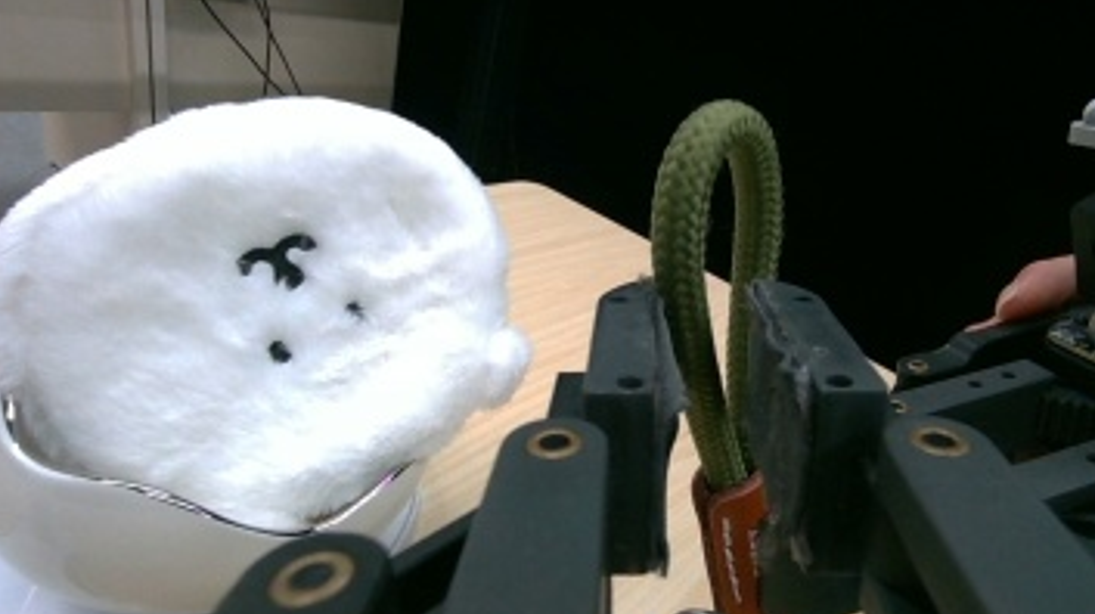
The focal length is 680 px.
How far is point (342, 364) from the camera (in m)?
0.221
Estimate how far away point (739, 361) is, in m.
0.116
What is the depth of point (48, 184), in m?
0.176
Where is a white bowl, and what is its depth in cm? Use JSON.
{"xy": [107, 541], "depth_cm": 17.2}
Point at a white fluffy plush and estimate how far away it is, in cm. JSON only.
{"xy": [224, 386], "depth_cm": 19.8}
